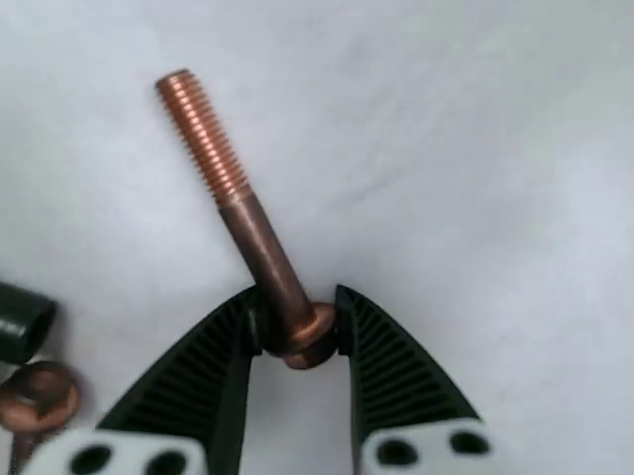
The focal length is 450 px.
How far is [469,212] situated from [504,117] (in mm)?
28

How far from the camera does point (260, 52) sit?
0.373 feet

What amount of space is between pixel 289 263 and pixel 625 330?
0.12 metres

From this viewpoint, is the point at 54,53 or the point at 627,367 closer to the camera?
the point at 54,53

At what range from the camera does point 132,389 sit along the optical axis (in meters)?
0.09

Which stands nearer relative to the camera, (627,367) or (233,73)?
(233,73)

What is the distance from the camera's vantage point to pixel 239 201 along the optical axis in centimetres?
12.3

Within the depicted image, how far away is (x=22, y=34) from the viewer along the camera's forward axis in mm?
109

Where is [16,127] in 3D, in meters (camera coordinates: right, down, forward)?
(-0.078, -0.028, 0.116)

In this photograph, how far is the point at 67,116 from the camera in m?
0.12

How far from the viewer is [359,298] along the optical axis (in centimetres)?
12.6

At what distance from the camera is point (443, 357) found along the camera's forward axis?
14.9 centimetres

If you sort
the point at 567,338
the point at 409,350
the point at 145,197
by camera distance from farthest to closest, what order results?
1. the point at 567,338
2. the point at 145,197
3. the point at 409,350

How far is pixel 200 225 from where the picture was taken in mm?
128

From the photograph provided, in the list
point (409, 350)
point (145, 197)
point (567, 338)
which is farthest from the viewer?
point (567, 338)

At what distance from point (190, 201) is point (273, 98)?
0.120 ft

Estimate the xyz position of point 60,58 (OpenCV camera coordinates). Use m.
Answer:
(-0.063, -0.044, 0.111)

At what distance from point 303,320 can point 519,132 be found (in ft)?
0.27

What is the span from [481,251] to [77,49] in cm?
12.3

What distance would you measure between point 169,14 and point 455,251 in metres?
0.10

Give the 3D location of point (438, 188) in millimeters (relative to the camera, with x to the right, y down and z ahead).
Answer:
(35, -14, 130)

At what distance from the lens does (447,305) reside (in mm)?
142
